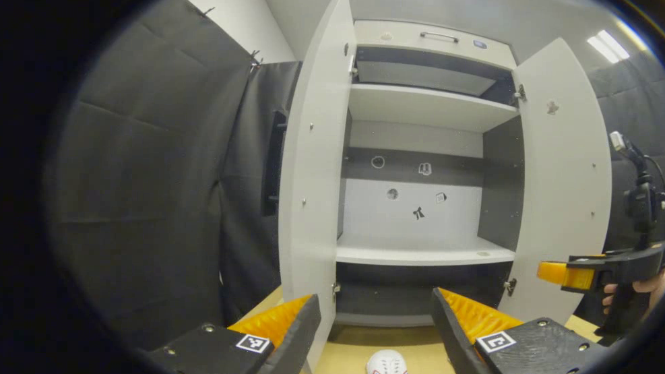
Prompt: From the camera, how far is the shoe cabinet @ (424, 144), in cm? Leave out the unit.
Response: 69

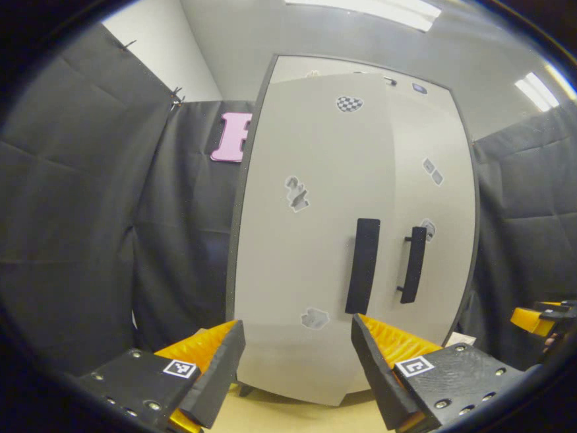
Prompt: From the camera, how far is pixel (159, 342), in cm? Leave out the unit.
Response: 82

